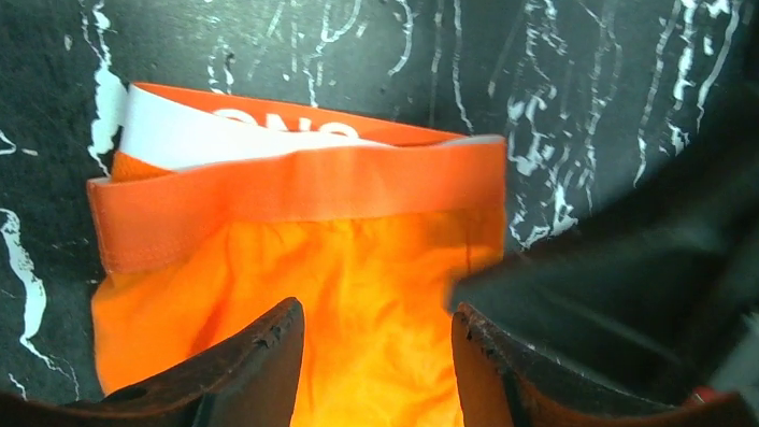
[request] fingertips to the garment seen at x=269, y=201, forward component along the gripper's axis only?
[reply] 1.9 in
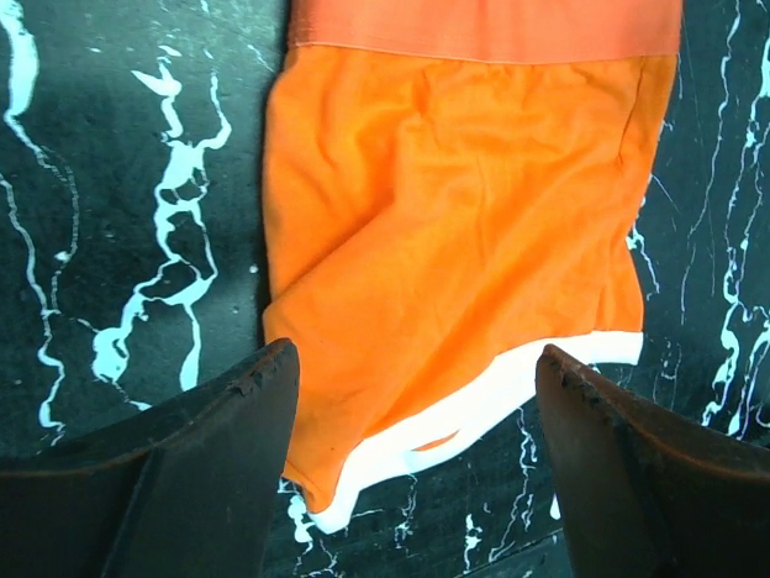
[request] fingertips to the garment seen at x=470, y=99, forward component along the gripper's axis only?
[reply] 4.2 in
